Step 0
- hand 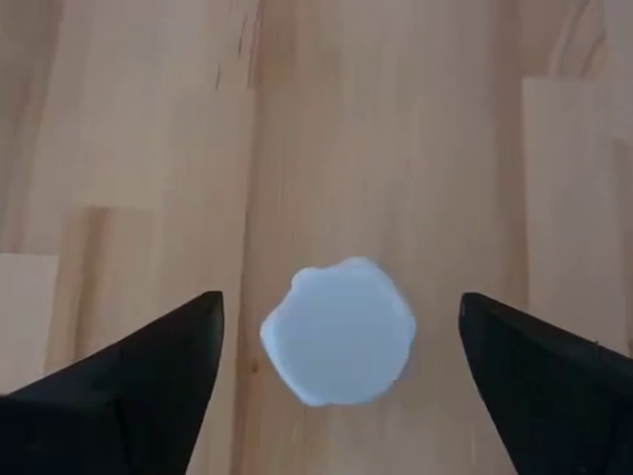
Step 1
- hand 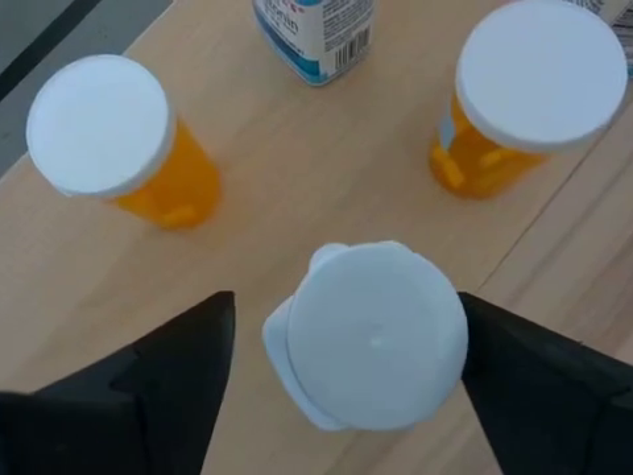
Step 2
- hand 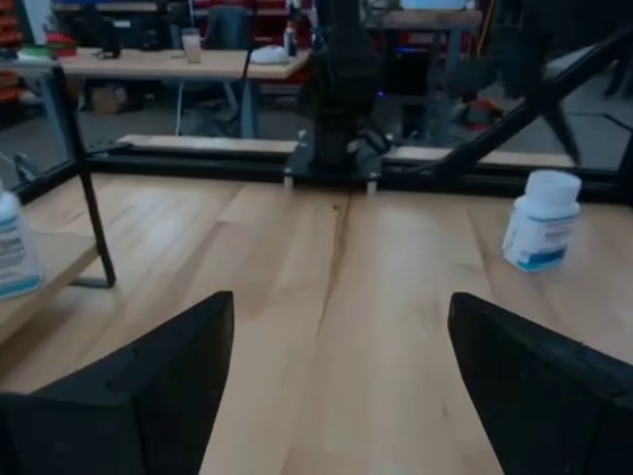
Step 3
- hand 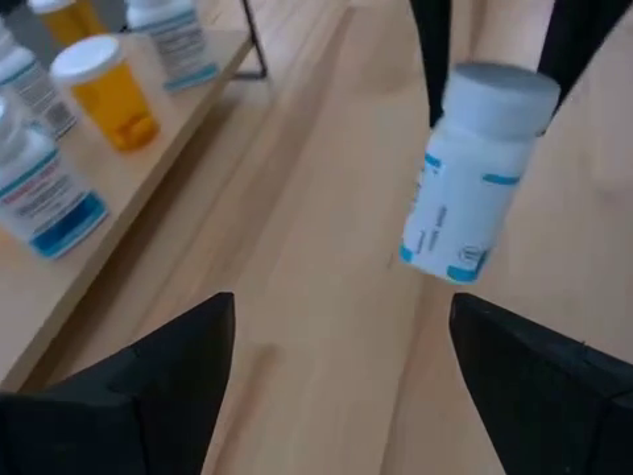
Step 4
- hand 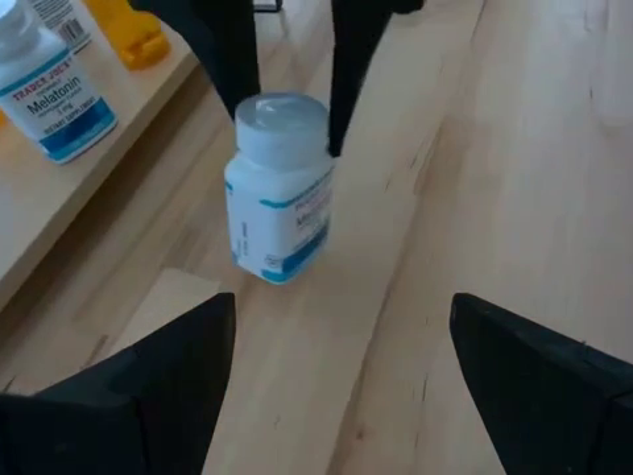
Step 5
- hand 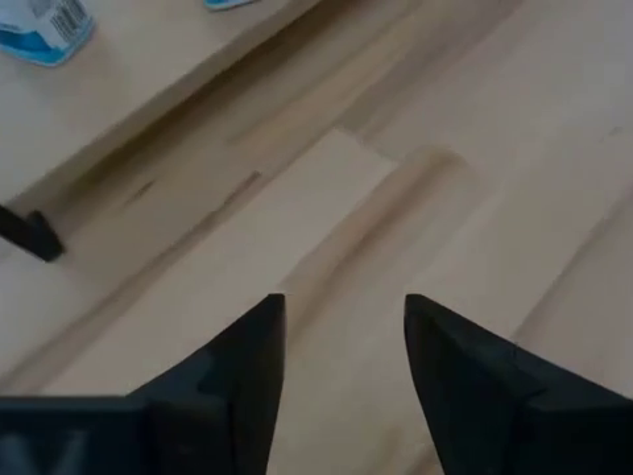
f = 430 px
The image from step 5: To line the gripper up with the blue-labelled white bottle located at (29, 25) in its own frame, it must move 8.1 cm up.
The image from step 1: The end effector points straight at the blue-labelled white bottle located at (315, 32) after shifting 0.9 cm to the left and 7.4 cm up.
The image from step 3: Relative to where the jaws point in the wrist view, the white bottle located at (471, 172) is 2.5 cm up.
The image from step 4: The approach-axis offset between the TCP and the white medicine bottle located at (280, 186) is 8.1 cm.
